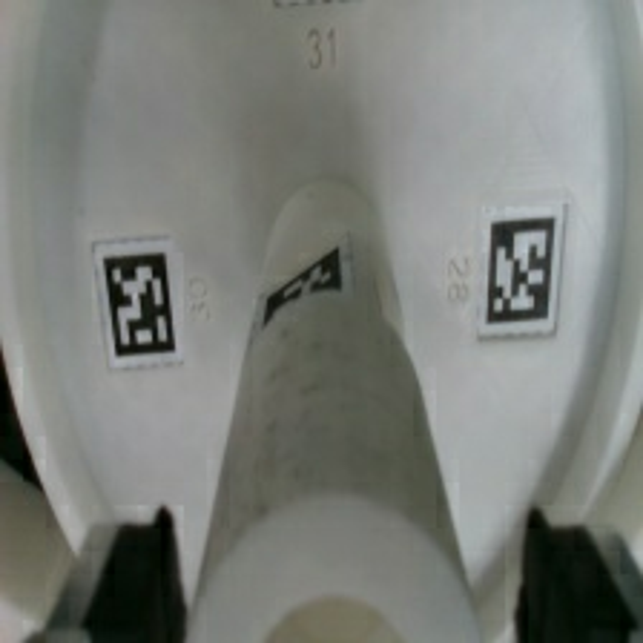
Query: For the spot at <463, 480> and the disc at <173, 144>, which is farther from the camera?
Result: The spot at <463, 480>.
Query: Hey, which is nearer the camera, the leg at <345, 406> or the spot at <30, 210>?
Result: The leg at <345, 406>.
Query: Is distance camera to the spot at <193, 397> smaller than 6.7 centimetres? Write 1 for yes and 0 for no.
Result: 0
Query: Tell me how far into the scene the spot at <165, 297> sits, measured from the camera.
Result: About 15.3 centimetres.
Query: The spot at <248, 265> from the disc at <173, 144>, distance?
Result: About 3.1 centimetres.
